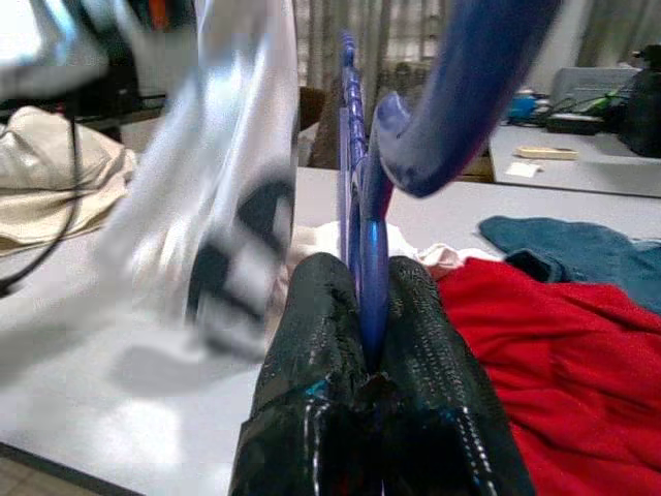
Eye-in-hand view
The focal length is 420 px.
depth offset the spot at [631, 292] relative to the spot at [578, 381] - 10 centimeters.
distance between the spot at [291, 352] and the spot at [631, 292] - 40 centimeters.
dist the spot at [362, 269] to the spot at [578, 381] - 26 centimeters.
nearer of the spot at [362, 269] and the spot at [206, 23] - The spot at [362, 269].
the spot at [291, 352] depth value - 6 centimeters.
